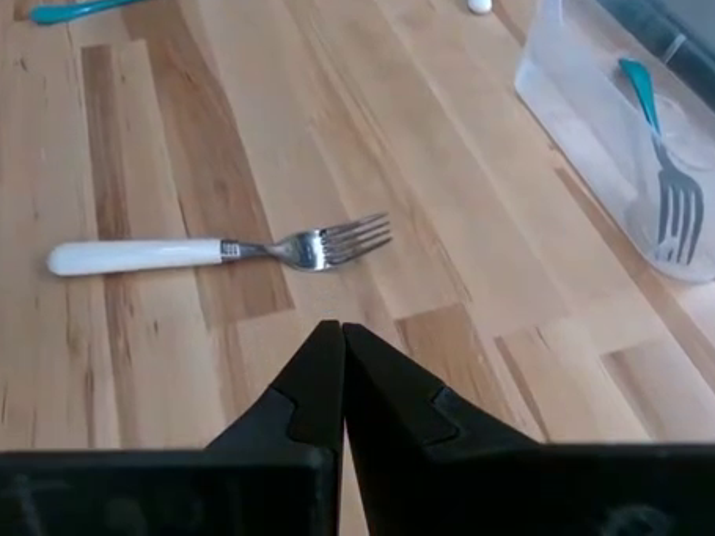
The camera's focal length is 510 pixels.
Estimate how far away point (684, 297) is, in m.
0.264
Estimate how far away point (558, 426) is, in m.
0.224
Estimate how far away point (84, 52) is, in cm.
34.6
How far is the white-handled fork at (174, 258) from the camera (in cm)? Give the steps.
Real size ~ 17.3 cm
Endpoints: (51, 270), (391, 238)
Apparent size = sqrt((391 - 51)**2 + (270 - 238)**2) = 342 px
Depth = focal length * real size / apparent size = 510 * 17.3 / 342 = 25.8 cm
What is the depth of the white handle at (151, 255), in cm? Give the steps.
Real size ~ 8.3 cm
Endpoints: (47, 260), (218, 253)
Apparent size = sqrt((218 - 47)**2 + (260 - 253)**2) = 171 px
Depth = focal length * real size / apparent size = 510 * 8.3 / 171 = 24.8 cm
